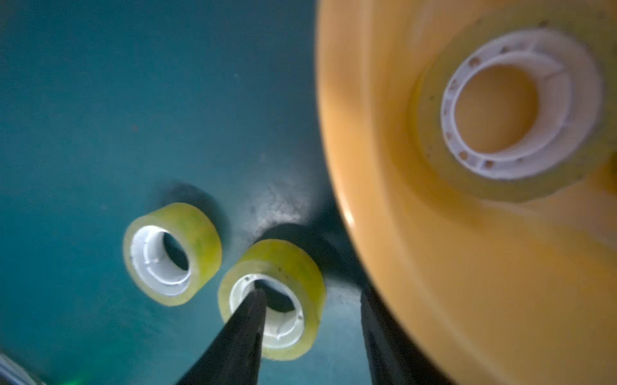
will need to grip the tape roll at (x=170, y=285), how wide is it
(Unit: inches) It measures about 2.0 inches.
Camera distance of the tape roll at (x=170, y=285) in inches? It's roughly 4.4 inches from the lens.
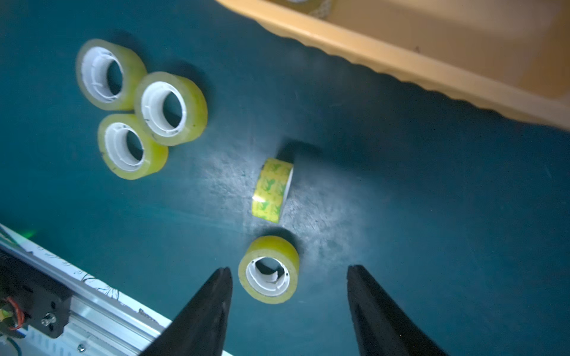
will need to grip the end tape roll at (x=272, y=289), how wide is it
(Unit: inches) It measures about 1.8 inches.
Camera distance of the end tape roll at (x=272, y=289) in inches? It's roughly 6.5 inches from the lens.
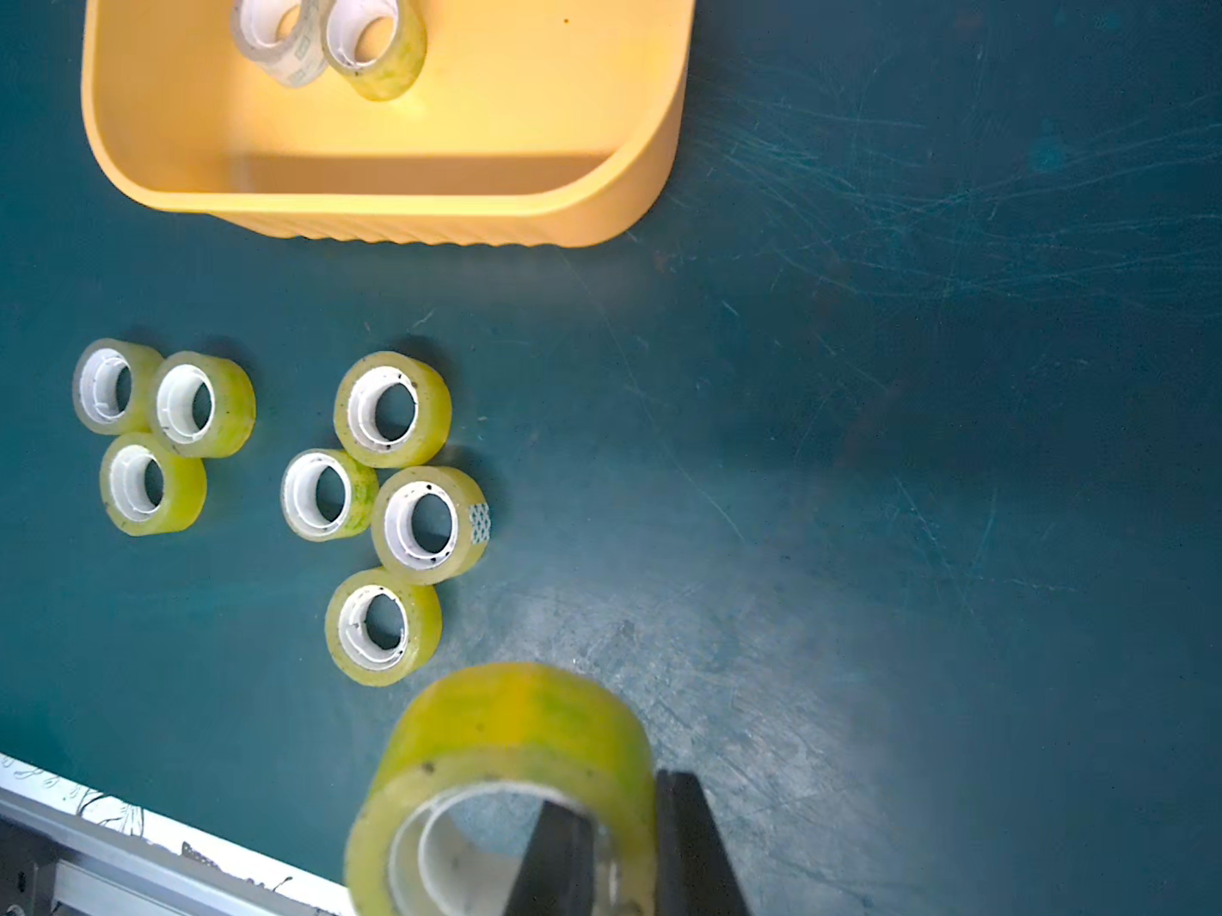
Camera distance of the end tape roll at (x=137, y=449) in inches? It's roughly 11.5 inches from the lens.
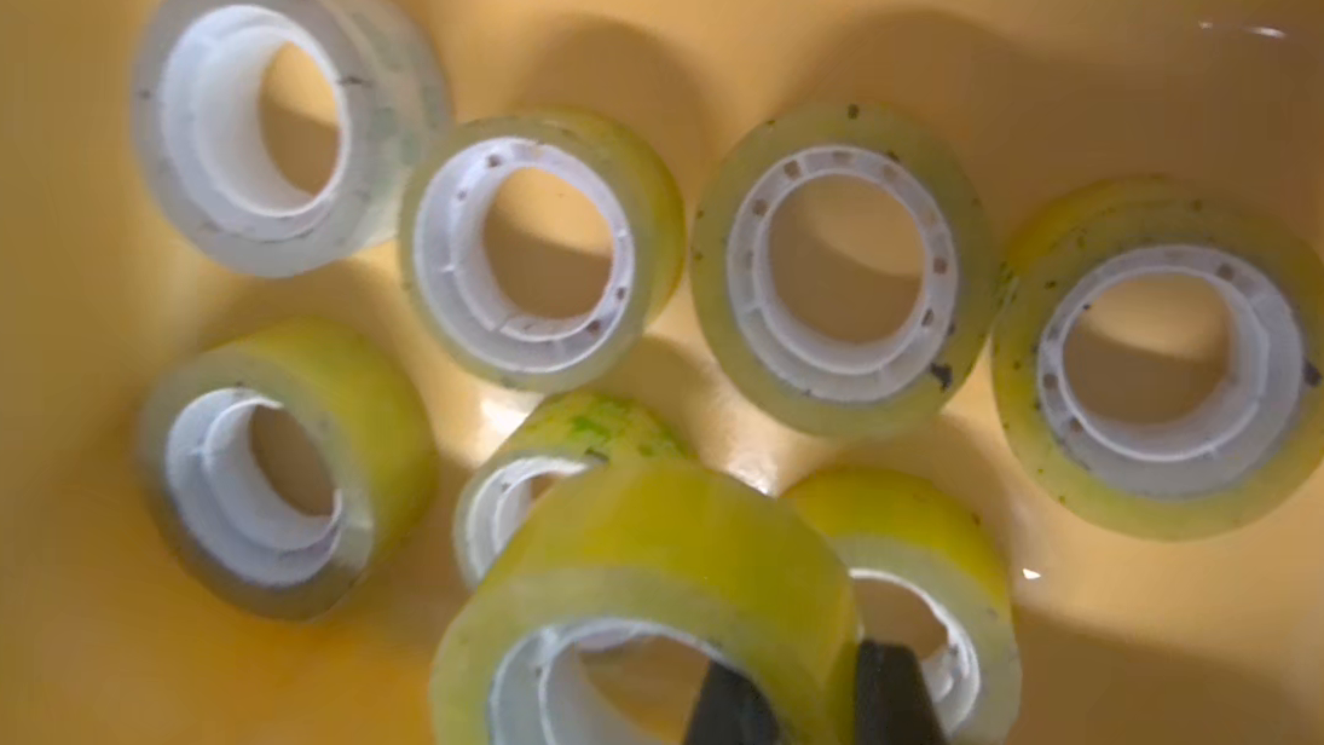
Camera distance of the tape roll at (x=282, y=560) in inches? It's roughly 5.8 inches from the lens.
